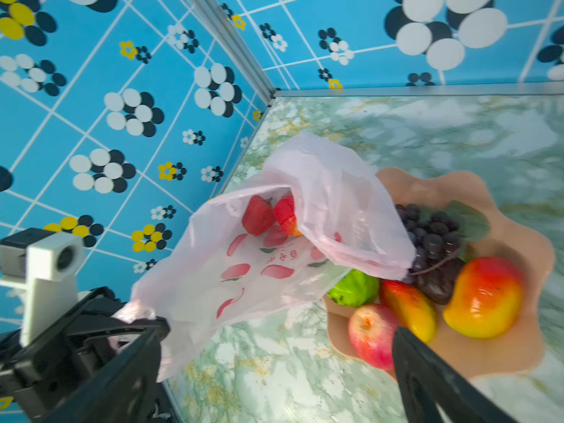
Q1. If you swept your gaze across the photo from one side edge to the other, which edge, right or left, should you start from to reach the scalloped bowl at column 510, row 353 as early as possible?
A1. right

Q2. Looking at a transparency of this image from the side where it reads correctly, is the scalloped bowl at column 510, row 353 to the right or left?
A2. right

